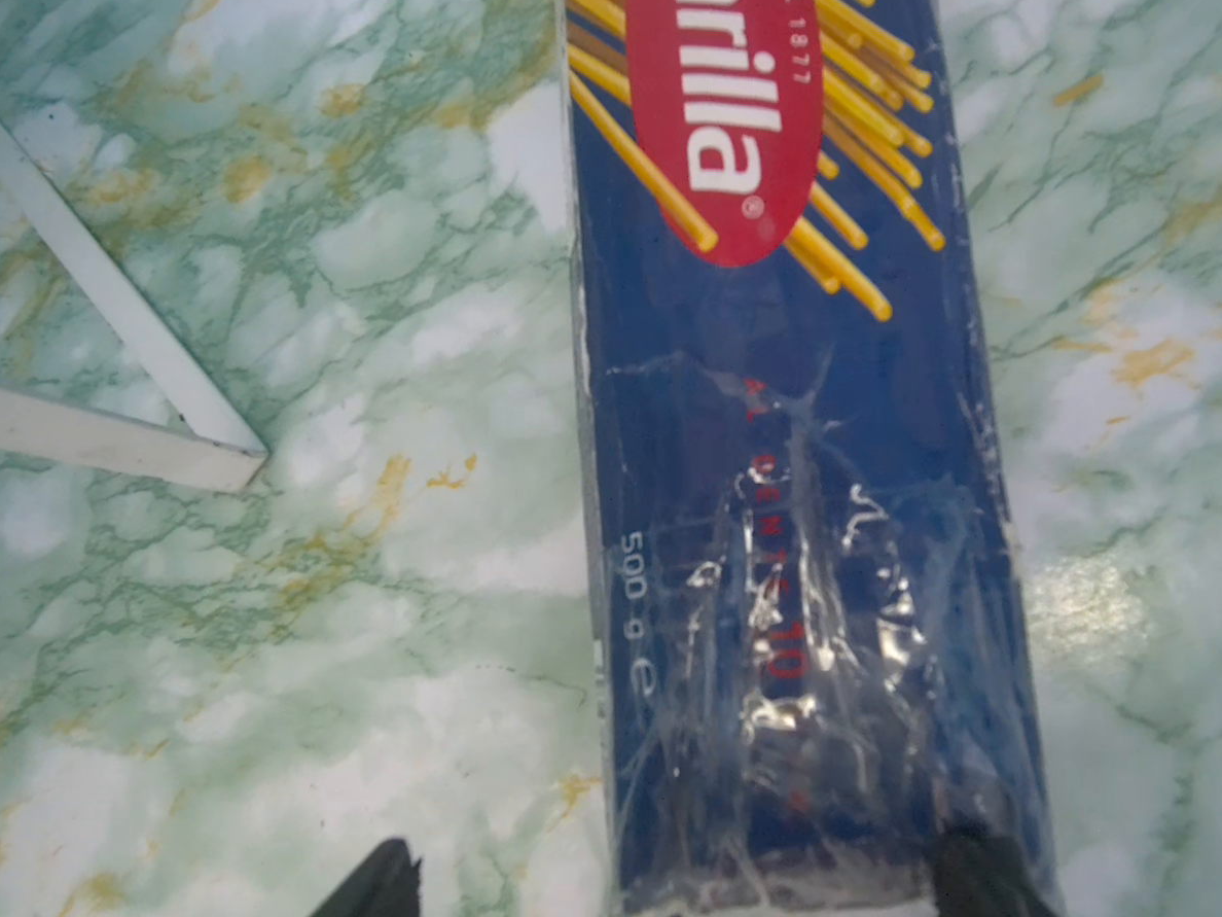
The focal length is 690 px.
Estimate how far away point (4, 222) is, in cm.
21.9
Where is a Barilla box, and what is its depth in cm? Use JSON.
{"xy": [812, 648], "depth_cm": 9.5}
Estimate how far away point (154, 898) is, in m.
0.163
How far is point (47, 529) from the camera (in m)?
0.192
